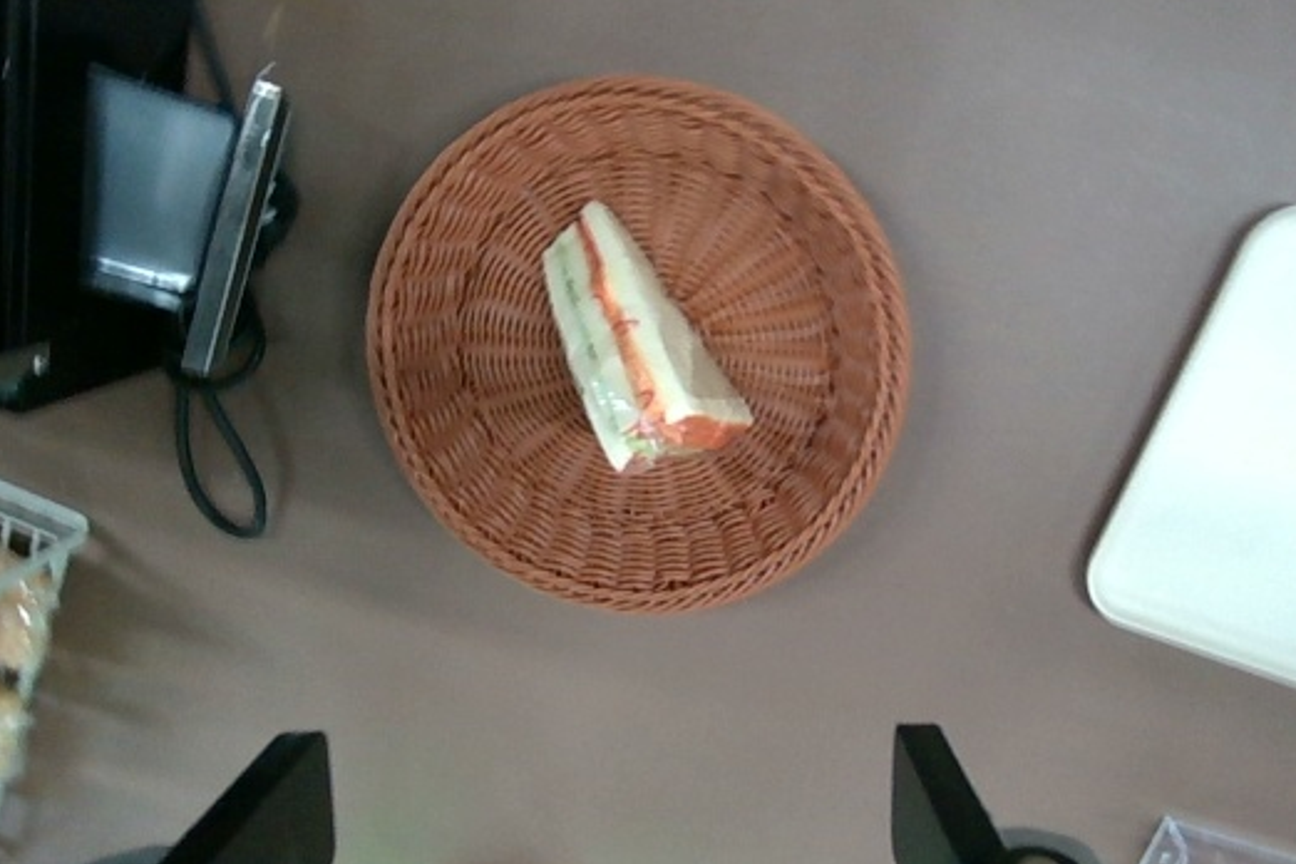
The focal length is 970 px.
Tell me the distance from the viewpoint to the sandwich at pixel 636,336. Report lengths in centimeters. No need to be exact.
Looking through the camera, the sandwich at pixel 636,336 is about 47 centimeters away.
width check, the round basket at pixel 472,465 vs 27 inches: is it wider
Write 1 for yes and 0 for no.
0
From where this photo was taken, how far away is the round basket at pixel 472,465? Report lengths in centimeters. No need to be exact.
Seen from the camera, the round basket at pixel 472,465 lies at a depth of 57 centimeters.
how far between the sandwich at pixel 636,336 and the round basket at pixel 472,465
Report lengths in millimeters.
The estimated distance from the round basket at pixel 472,465 to the sandwich at pixel 636,336 is 159 millimeters.
